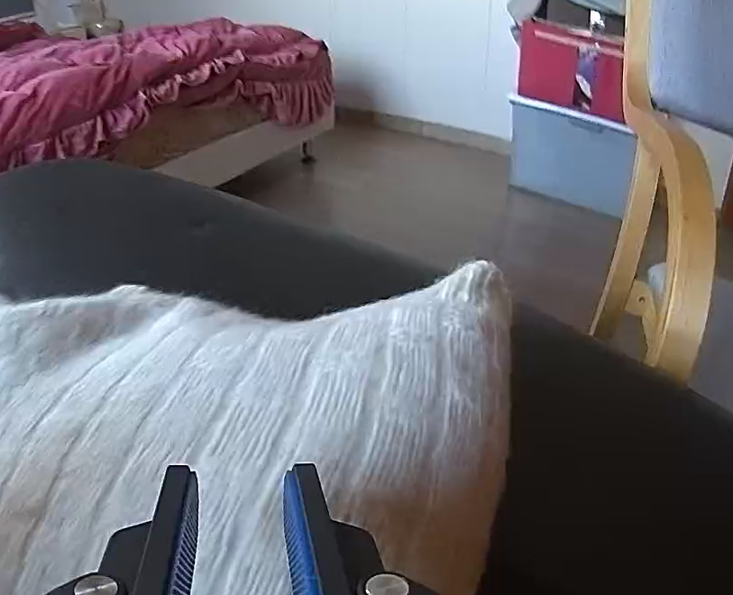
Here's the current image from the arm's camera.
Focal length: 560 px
1. Tell me how far into the scene the point at (116, 172) sits, measured from the camera. Reply in plain English.
Somewhere near 496 mm.
2. please estimate depth for the point at (630, 440)
Reply in plain English.
256 mm, roughly.
3. How much further from the lens than the point at (346, 253) is the point at (82, 187)? Reply in plain English.
The gap is 85 mm.
4. What's the camera's distance to the point at (687, 391)? Reply in plain English.
293 mm or so.
5. For this image, determine the depth of the point at (481, 111). Reply in plain English.
That's 2205 mm.
